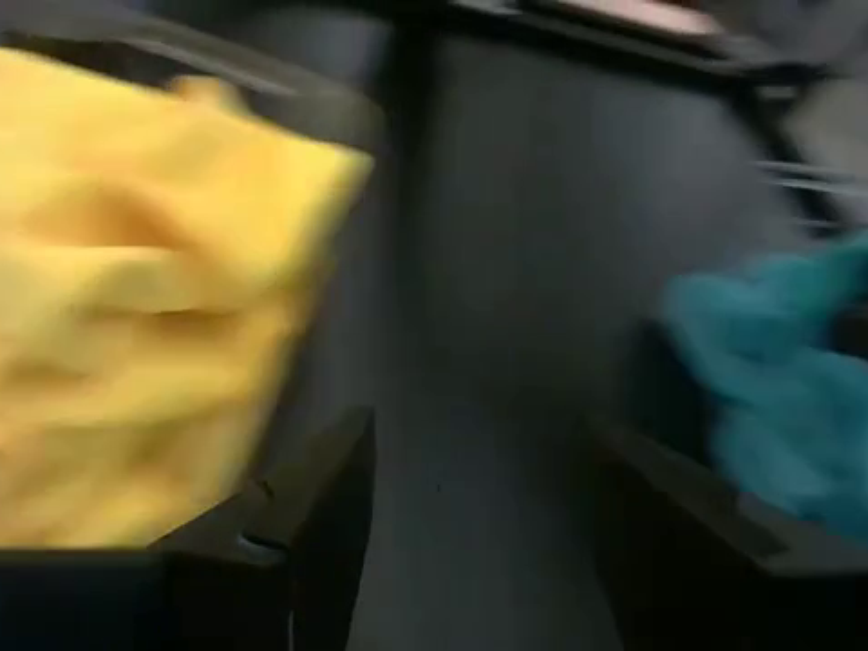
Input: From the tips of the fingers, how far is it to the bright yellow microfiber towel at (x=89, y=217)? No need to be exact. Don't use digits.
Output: five inches
